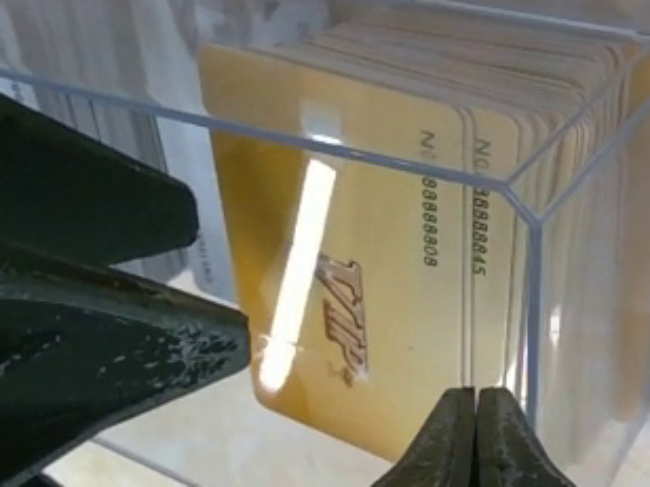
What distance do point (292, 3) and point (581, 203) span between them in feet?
0.258

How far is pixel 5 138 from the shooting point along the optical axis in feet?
0.561

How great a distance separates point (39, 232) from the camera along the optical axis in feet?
0.608

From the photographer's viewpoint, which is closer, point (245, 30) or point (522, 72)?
point (522, 72)

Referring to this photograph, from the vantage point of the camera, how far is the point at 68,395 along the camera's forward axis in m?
0.160

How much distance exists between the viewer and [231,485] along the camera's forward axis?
1.079 ft

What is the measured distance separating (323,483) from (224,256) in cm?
8.9

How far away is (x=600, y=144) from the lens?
0.477 ft

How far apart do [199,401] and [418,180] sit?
7.17 inches

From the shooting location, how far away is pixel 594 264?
6.39 inches

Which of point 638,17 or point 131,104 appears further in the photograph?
point 131,104

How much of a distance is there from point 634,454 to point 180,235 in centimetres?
11.4

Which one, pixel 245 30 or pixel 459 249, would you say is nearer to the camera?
pixel 459 249

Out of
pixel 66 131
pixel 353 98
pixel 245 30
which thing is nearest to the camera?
pixel 353 98

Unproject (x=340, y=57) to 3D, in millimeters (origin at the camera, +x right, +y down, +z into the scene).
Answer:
(3, -31, 158)

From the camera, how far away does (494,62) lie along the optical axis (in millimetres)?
152

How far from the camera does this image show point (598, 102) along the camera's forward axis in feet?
0.465

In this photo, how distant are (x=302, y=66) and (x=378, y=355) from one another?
5.8 centimetres

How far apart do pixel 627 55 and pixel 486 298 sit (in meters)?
0.048

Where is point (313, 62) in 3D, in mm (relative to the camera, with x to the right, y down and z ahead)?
(-1, -30, 155)

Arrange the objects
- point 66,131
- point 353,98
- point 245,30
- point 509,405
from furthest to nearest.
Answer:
point 245,30 → point 66,131 → point 353,98 → point 509,405

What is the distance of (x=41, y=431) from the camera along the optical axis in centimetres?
16.2

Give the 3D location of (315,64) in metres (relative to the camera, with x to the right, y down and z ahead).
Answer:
(-0.001, -0.030, 0.155)
